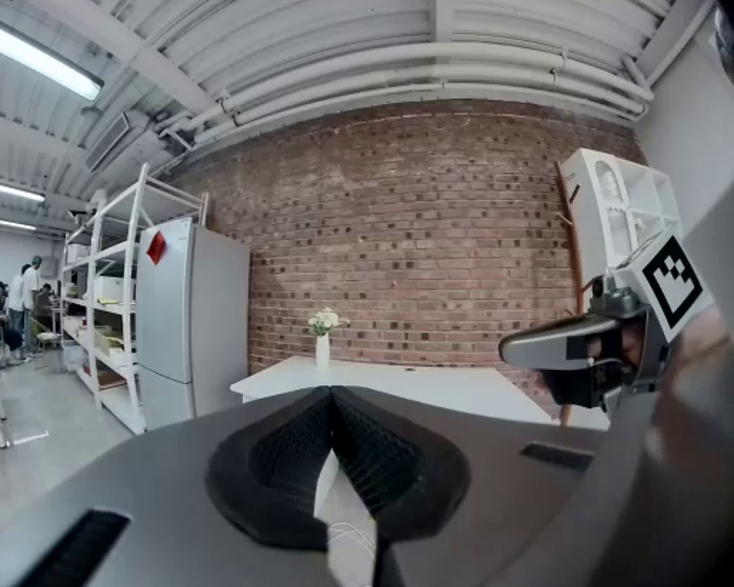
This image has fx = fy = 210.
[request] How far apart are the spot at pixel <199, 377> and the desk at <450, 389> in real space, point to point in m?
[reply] I get 1.25 m.
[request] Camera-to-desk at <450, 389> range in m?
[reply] 0.92 m from the camera.
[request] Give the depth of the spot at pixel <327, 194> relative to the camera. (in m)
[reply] About 1.35 m from the camera.
